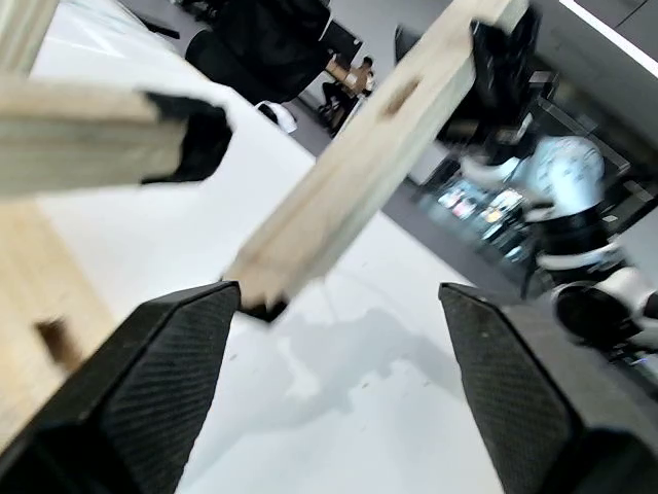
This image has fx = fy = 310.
Q1. How much distance lies between the spot at <561, 307> and the spot at <42, 343>, point to point? In cm, please. A rough figure will do.
A1. About 38 centimeters.

Q2. Please report the distance between the lens and the spot at <27, 388>. In cm, please. A rough figure will do.
A2. About 12 centimeters.

Q3. How far back from the spot at <42, 343> is the spot at <521, 171> along the optical axis? In cm, please. A rough figure will do.
A3. About 14 centimeters.

